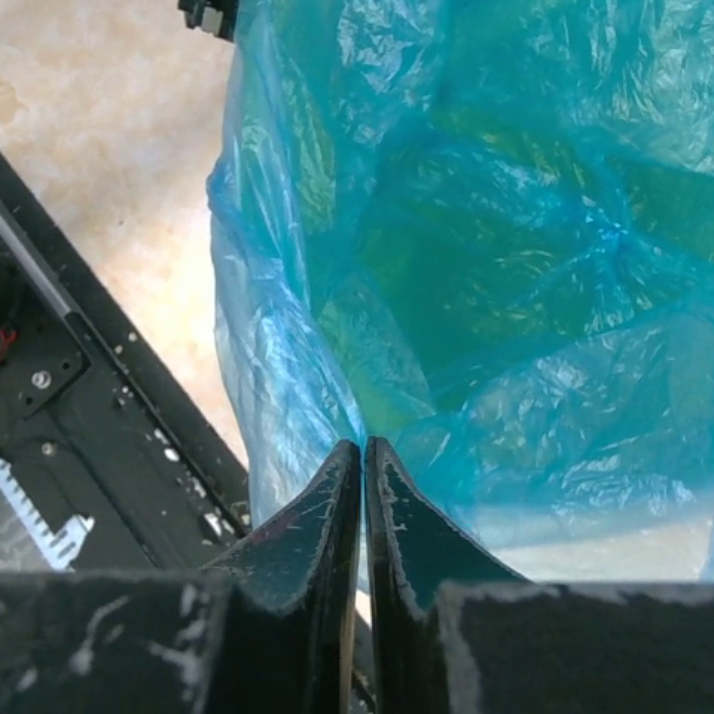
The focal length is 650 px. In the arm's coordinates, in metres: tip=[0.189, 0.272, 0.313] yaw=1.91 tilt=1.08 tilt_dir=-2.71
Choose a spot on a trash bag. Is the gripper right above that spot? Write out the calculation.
Trash bag: at (609, 223)
Spot straight below the gripper: (445, 477)
Error right in the picture ≈ 0.088 m
Error up in the picture ≈ 0.113 m
Picture right, in the arm's axes = (cos(yaw), sin(yaw)) = (cos(1.91), sin(1.91)) = (-0.333, 0.943)
Picture up, in the arm's axes = (-sin(yaw), cos(yaw)) = (-0.943, -0.333)
Move = error right × picture right + error up × picture up = 0.088 × (-0.333, 0.943) + 0.113 × (-0.943, -0.333) = (-0.136, 0.045) m
Target = tip + move = (0.189, 0.272) + (-0.136, 0.045) = (0.053, 0.317) m
Distance to move = √((-0.136)² + 0.045²) = 0.143 m
Lined up (within 0.02 m)? 0.143 ≥ 0.02, so no
